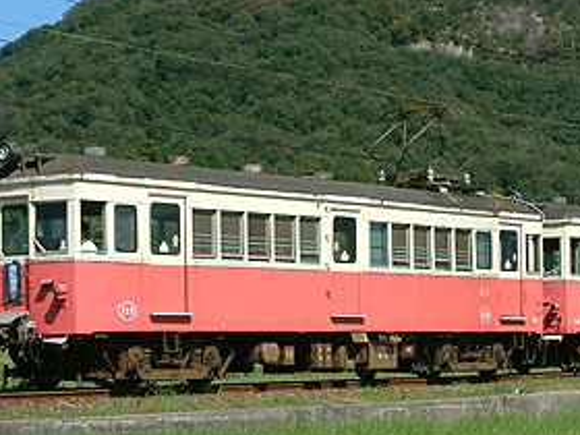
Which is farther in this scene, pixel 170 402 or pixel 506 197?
pixel 506 197

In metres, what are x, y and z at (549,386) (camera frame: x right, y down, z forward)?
(4.98, 3.24, 28.47)

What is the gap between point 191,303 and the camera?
24.1 m

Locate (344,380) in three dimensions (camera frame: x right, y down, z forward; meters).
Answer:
(1.05, 3.12, 28.61)

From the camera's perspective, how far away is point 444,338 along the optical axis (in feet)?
99.0

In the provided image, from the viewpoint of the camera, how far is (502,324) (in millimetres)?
30956

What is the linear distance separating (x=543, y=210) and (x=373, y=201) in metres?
7.52

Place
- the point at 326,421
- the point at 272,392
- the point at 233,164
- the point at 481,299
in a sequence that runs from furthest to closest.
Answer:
the point at 233,164 > the point at 481,299 > the point at 272,392 > the point at 326,421

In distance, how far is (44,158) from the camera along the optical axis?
23853 millimetres

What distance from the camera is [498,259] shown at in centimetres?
3092

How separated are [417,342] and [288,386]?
3510mm

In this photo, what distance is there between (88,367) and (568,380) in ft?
37.8

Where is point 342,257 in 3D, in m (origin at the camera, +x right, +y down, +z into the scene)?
(0.95, 0.73, 26.91)

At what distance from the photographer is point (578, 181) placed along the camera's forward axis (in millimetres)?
76002

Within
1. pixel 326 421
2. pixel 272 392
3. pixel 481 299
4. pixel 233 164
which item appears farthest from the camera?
pixel 233 164

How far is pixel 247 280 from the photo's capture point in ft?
81.9

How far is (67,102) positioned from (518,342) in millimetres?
41943

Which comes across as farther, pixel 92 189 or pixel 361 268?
pixel 361 268

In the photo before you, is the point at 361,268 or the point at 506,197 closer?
the point at 361,268

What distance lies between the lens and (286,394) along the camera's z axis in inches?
969

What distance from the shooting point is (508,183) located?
7166cm

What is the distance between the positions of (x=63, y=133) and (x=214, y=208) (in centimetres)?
4534

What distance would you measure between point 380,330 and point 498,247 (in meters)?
4.42
